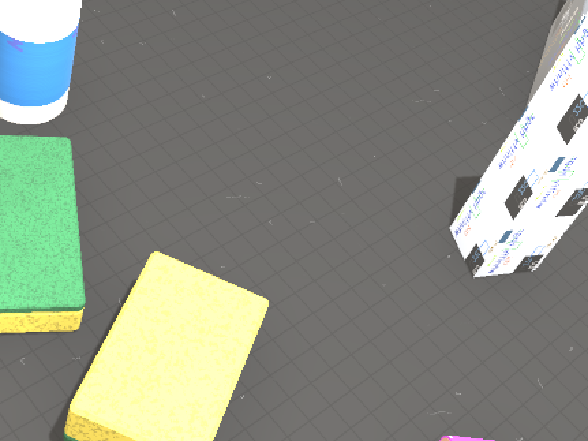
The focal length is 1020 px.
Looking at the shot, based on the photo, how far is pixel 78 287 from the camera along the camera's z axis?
51.0 cm

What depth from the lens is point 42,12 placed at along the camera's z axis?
0.54 meters

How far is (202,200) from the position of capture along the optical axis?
60.0 centimetres

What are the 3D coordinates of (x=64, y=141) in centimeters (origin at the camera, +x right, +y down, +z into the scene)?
(-12.8, -4.4, 56.5)

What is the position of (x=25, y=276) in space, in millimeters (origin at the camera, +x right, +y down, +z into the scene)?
(-134, 28, 505)

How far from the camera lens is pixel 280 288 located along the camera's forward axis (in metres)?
0.58

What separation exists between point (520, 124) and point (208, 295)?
0.20 metres

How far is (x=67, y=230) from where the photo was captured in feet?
1.74

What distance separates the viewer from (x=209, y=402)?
0.48 meters

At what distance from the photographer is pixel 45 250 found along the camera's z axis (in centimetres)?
51.8

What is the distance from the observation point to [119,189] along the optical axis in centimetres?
58.8

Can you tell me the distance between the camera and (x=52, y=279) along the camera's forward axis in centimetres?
50.9

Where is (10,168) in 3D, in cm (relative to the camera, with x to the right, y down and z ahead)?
(-15.3, -2.8, 54.3)

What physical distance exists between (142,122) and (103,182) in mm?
56
